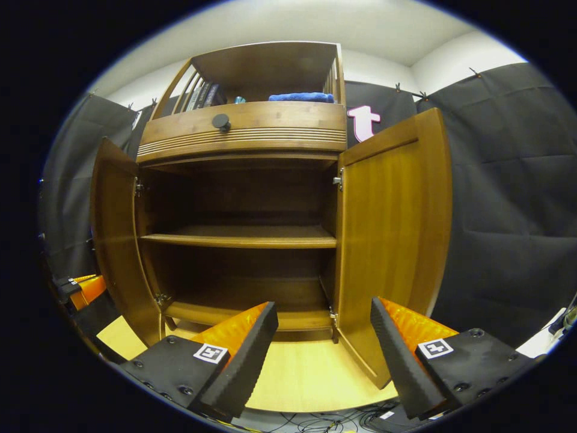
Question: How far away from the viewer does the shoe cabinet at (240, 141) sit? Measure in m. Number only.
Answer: 0.416

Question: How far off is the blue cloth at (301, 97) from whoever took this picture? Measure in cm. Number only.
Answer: 43.8

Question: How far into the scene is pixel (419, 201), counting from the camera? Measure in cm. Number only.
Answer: 18.3

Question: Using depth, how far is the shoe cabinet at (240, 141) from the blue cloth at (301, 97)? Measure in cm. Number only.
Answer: 22.7

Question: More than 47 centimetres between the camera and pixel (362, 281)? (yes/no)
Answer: no

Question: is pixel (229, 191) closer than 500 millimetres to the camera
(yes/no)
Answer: no

